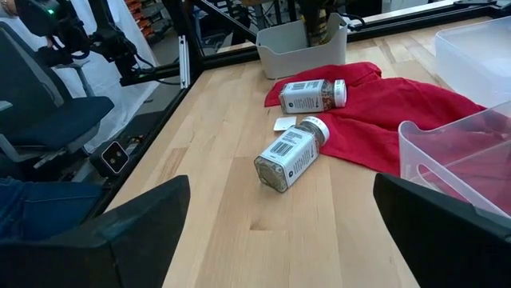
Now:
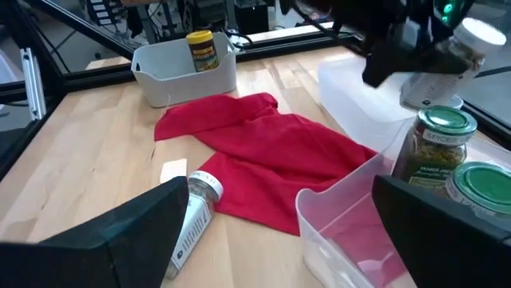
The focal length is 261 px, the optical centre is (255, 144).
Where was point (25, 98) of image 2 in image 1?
[177, 73]
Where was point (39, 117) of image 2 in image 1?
[186, 86]
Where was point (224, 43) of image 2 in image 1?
[337, 21]
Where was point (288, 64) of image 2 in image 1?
[401, 40]
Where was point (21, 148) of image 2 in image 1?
[175, 105]
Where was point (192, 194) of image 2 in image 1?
[303, 131]
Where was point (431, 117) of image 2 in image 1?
out of view
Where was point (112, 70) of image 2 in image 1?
[238, 51]
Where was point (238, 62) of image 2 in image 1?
[349, 41]
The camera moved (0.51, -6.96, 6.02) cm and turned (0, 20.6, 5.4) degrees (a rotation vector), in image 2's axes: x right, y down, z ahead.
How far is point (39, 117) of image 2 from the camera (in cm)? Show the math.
Same point in image 1: (186, 86)
Lens distortion: small
Without the rotation = (186, 86) rotated by (0, -20.6, -5.4) degrees = (63, 88)
Parallax in y = 88 - 117 = -29 px
Pixels from centre = 88 - 144 = -56 px
Depth = (focal length * move down - pixels from centre * move ahead) / parallax = (261 * (-6.96) - (-56) * 6.02) / (-29) = (-1816.56 - (-337.12)) / (-29) = -1479.44 / (-29) = 51.0 cm
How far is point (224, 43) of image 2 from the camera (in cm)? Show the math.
Same point in image 1: (337, 21)
Lens distortion: small
Without the rotation = (337, 21) rotated by (0, -20.6, -5.4) degrees = (229, 23)
Parallax in y = 23 - 43 = -20 px
Pixels from centre = 23 - 144 = -121 px
Depth = (focal length * move down - pixels from centre * move ahead) / parallax = (261 * (-6.96) - (-121) * 6.02) / (-20) = (-1816.56 - (-728.42)) / (-20) = -1088.14 / (-20) = 54.4 cm
